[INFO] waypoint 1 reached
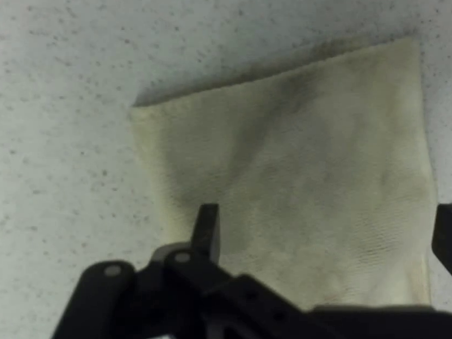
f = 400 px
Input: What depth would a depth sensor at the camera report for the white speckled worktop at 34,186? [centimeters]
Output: 18.4 centimeters.
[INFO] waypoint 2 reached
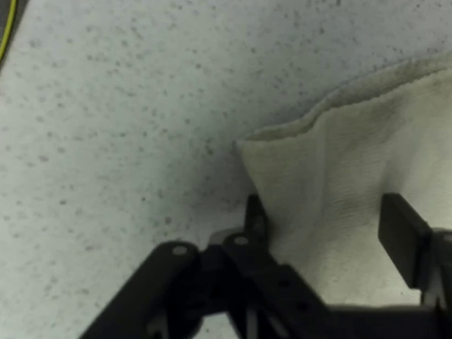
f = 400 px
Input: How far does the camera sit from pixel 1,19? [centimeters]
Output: 88.8 centimeters.
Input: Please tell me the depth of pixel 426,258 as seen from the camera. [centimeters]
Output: 12.5 centimeters.
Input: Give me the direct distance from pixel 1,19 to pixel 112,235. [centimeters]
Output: 92.4 centimeters.
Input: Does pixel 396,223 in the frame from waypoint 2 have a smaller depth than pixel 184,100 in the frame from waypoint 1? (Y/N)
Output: Y.
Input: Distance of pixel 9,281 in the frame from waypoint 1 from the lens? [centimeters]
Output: 19.3 centimeters.
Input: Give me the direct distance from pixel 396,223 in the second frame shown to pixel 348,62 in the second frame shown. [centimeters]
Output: 7.1 centimeters.
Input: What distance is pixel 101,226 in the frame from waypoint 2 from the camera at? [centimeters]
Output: 15.2 centimeters.
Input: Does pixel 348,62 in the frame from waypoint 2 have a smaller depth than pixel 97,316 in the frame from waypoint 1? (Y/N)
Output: N.
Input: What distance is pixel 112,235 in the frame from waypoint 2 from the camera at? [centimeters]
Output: 15.4 centimeters.
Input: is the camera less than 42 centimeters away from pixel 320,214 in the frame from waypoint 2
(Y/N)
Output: Y.
